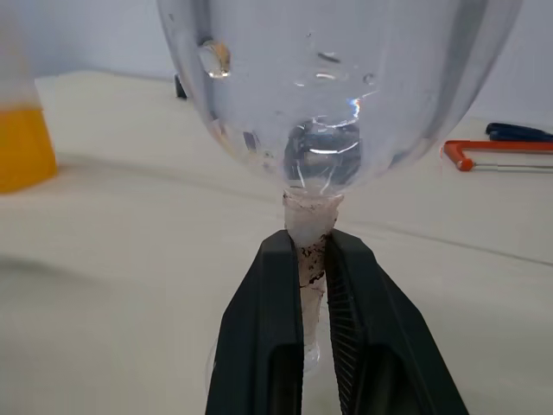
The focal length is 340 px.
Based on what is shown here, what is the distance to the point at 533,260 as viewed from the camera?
9.55 inches

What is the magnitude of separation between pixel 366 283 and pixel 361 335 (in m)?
0.012

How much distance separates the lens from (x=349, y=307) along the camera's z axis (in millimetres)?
67

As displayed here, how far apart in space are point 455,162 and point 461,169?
0.061ft

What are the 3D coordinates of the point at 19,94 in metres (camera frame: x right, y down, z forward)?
(-0.204, -0.091, 0.276)

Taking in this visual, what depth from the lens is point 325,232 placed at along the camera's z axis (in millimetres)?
86

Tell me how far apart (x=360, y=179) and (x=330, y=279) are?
1.02 inches

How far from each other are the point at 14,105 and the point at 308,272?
301mm

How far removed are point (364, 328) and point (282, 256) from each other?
24 millimetres

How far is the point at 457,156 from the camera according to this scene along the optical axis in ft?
1.325

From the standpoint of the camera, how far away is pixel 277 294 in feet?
0.216

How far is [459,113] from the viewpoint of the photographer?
76 millimetres

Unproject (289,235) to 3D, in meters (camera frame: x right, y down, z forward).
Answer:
(0.005, 0.007, 0.088)

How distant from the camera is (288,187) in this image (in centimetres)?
7.7

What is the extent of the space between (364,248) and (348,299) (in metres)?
0.017

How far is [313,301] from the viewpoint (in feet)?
0.324

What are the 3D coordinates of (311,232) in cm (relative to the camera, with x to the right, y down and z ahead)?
(1.0, 0.6, 8.5)

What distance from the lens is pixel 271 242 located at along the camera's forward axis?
0.084 m
